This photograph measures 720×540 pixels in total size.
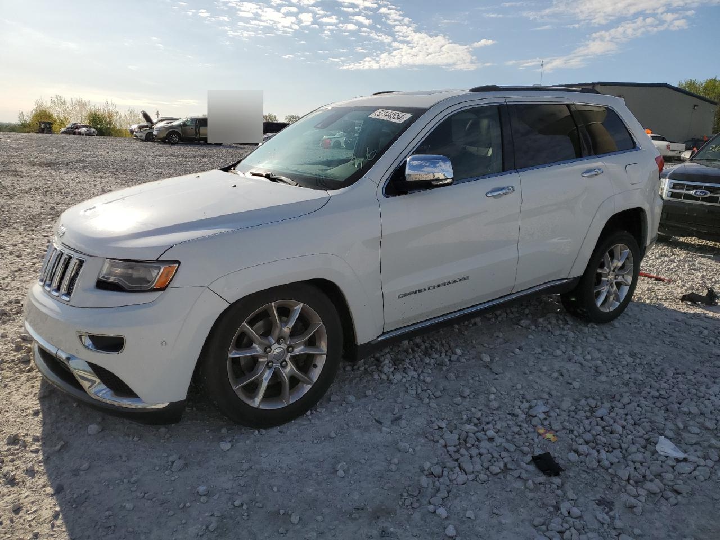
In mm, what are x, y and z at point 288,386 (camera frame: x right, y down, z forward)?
(-414, 671, 3287)

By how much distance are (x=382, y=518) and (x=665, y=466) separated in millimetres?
1598

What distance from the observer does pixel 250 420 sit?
125 inches

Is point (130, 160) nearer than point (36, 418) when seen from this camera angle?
No

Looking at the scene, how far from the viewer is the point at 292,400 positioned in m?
3.32

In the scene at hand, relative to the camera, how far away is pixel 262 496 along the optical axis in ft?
9.11

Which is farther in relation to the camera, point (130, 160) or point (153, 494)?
point (130, 160)

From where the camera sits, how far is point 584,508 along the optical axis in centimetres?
275

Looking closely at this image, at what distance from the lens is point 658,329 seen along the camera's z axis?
195 inches

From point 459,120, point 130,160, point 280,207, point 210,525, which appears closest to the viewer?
point 210,525

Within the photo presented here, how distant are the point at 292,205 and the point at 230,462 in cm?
142

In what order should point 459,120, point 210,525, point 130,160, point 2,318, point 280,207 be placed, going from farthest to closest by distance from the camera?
point 130,160, point 2,318, point 459,120, point 280,207, point 210,525

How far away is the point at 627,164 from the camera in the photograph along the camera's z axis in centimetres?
477

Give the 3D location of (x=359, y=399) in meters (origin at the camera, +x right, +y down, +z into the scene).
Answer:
(0.00, 0.83, 3.68)

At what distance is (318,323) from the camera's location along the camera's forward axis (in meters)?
3.26

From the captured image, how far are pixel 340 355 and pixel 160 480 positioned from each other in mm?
1173

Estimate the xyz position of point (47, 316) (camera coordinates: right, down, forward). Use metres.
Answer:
(-1.63, 0.25, 2.98)

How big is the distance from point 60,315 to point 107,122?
4887cm

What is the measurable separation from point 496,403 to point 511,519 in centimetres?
107

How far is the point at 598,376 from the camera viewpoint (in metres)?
4.09

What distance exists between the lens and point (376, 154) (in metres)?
3.56

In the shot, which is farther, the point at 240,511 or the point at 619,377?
the point at 619,377

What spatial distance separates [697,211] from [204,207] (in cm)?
726
